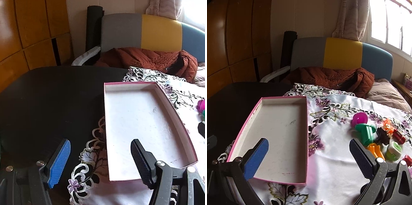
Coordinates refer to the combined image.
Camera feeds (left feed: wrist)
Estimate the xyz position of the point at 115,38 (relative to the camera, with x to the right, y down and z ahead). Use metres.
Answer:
(0.120, -0.592, 0.933)

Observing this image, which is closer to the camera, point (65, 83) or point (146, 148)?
point (146, 148)

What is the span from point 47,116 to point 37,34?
3.044 feet

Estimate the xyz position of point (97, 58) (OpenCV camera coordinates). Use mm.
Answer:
(-44, -423, 1050)

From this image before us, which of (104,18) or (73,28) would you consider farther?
(73,28)

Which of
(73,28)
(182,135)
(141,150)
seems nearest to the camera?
(141,150)

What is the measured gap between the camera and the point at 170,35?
73.4 centimetres

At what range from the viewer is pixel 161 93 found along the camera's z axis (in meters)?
0.336

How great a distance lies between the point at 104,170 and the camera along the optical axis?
7.58 inches

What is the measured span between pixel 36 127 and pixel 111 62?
70.2 cm

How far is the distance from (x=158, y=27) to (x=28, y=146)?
1.154 m

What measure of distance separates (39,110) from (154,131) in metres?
0.359

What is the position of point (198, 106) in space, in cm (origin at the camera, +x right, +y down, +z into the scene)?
(35.2, 0.7, 30.7)

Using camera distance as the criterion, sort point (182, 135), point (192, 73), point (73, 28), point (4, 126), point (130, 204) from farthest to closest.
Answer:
1. point (73, 28)
2. point (192, 73)
3. point (4, 126)
4. point (182, 135)
5. point (130, 204)

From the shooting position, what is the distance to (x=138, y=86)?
1.253 feet

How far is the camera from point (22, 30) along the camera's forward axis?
616mm

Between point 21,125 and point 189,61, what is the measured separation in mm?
987

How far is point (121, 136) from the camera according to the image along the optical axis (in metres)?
0.251

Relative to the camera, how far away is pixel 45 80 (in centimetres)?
52.1

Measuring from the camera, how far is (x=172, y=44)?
2.503 feet

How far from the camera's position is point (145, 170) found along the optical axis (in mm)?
69

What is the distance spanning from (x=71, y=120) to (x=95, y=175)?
16.7cm

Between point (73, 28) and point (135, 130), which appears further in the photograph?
point (73, 28)
